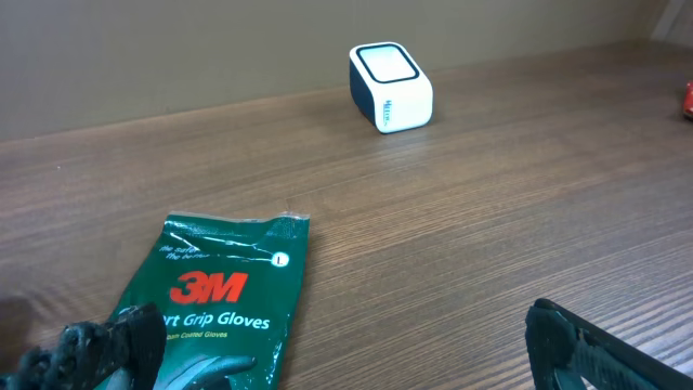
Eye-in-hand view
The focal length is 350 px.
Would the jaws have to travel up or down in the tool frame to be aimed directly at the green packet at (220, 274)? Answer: down
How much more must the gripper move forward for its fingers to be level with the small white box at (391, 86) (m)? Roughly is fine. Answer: 0.41
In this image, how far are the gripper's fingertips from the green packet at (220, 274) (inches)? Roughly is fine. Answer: 8
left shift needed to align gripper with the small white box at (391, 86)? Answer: no
